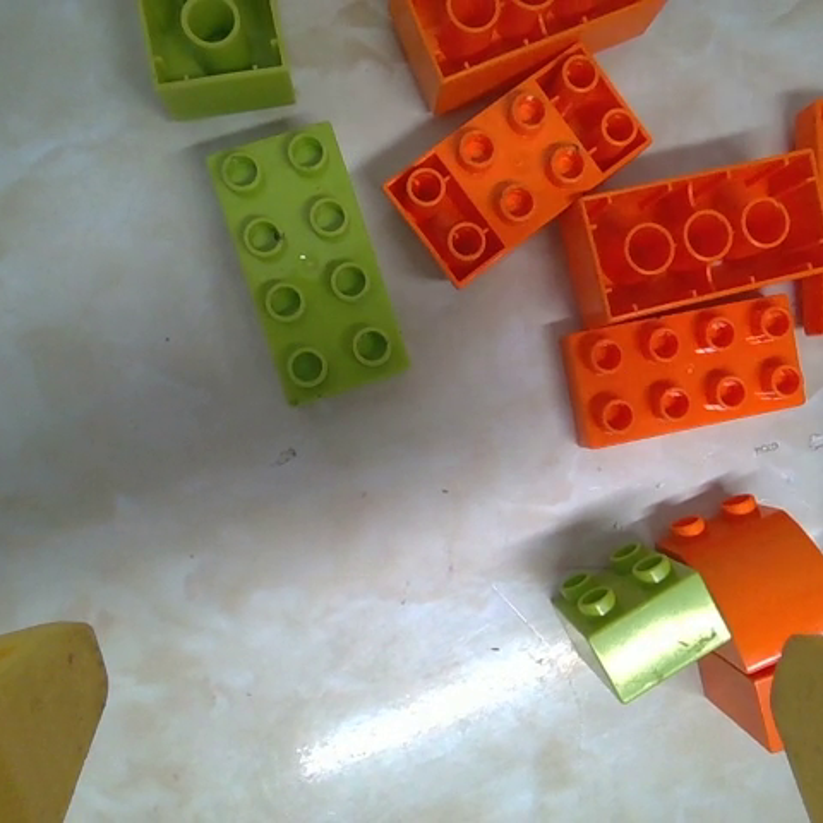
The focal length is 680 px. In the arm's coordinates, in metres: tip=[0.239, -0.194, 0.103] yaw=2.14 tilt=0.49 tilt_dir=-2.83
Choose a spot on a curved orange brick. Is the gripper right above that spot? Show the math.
Curved orange brick: at (763, 575)
Where the gripper would land: (393, 548)
Offset right in the picture ≈ 0.090 m
Offset up in the picture ≈ -0.003 m
Picture right, in the arm's axes = (cos(yaw), sin(yaw)) = (cos(2.14), sin(2.14)) = (-0.539, 0.842)
Picture up, in the arm's axes = (-sin(yaw), cos(yaw)) = (-0.842, -0.539)
Move = offset right × picture right + offset up × picture up = 0.090 × (-0.539, 0.842) + (-0.003) × (-0.842, -0.539) = (-0.046, 0.077) m
Target = tip + move = (0.239, -0.194) + (-0.046, 0.077) = (0.193, -0.117) m
Length of the move = √((-0.046)² + 0.077²) = 0.090 m
Lined up (within 0.02 m)? 0.090 ≥ 0.02, so no
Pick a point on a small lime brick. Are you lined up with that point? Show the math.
Small lime brick: at (638, 618)
Where the gripper would land: (393, 548)
Offset right in the picture ≈ 0.056 m
Offset up in the picture ≈ -0.011 m
Picture right, in the arm's axes = (cos(yaw), sin(yaw)) = (cos(2.14), sin(2.14)) = (-0.539, 0.842)
Picture up, in the arm's axes = (-sin(yaw), cos(yaw)) = (-0.842, -0.539)
Move = offset right × picture right + offset up × picture up = 0.056 × (-0.539, 0.842) + (-0.011) × (-0.842, -0.539) = (-0.021, 0.053) m
Target = tip + move = (0.239, -0.194) + (-0.021, 0.053) = (0.218, -0.141) m
Length of the move = √((-0.021)² + 0.053²) = 0.057 m
Lined up (within 0.02 m)? 0.057 ≥ 0.02, so no
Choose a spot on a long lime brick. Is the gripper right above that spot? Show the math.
Long lime brick: at (309, 258)
Where the gripper would land: (393, 548)
Offset right in the picture ≈ -0.023 m
Offset up in the picture ≈ 0.074 m
Picture right, in the arm's axes = (cos(yaw), sin(yaw)) = (cos(2.14), sin(2.14)) = (-0.539, 0.842)
Picture up, in the arm's axes = (-sin(yaw), cos(yaw)) = (-0.842, -0.539)
Move = offset right × picture right + offset up × picture up = -0.023 × (-0.539, 0.842) + 0.074 × (-0.842, -0.539) = (-0.050, -0.059) m
Target = tip + move = (0.239, -0.194) + (-0.050, -0.059) = (0.189, -0.253) m
Length of the move = √((-0.050)² + (-0.059)²) = 0.077 m
Lined up (within 0.02 m)? 0.077 ≥ 0.02, so no
